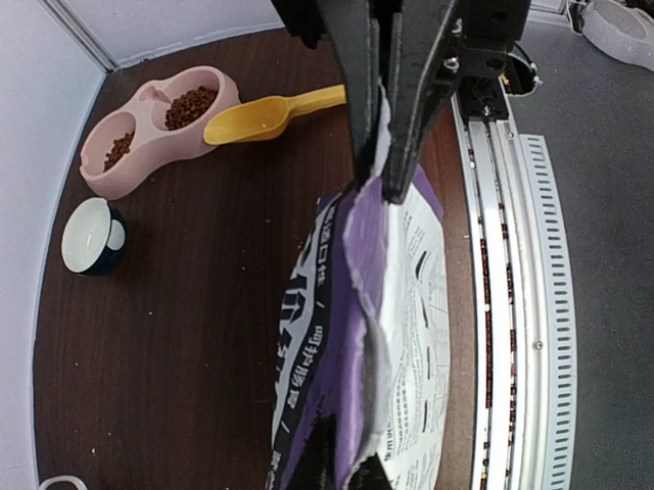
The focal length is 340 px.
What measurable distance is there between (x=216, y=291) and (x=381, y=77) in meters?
0.372

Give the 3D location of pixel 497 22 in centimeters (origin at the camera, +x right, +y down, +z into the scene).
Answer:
(6.4, -9.2, 10.5)

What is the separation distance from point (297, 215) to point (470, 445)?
0.342m

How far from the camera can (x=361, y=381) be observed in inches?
2.88

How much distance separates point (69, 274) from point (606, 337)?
0.795 meters

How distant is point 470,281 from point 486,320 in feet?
0.159

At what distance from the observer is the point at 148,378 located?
1.294ft

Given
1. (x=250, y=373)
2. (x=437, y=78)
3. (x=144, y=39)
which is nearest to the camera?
(x=437, y=78)

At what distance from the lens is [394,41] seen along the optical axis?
0.277 feet

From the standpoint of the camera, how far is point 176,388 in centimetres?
38.6

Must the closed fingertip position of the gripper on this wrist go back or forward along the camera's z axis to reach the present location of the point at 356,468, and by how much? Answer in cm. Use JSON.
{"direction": "back", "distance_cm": 2.8}

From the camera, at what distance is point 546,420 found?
12.33 inches

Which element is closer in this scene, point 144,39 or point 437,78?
point 437,78

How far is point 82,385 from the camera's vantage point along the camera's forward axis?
40.5cm

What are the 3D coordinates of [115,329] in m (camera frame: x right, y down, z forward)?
(-0.319, 0.107, 0.420)

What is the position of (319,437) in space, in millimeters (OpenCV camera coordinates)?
(-4, 45, 77)

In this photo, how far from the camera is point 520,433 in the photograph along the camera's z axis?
0.316 m

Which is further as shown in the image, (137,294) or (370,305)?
(137,294)

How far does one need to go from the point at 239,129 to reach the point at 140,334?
1.016 feet

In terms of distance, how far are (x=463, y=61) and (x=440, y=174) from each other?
0.992 ft

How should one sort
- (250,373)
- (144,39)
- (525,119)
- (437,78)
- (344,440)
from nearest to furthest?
(344,440) < (437,78) < (250,373) < (525,119) < (144,39)

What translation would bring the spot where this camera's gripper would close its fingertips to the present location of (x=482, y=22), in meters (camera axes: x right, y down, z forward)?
(0.057, -0.146, 0.014)

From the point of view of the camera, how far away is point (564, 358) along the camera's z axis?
0.328 m

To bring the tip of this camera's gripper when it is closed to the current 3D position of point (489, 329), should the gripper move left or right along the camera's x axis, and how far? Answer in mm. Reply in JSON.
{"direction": "right", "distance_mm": 173}

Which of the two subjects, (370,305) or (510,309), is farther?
(510,309)

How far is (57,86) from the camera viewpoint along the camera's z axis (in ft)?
1.606

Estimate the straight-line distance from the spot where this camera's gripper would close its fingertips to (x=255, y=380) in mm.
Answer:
313
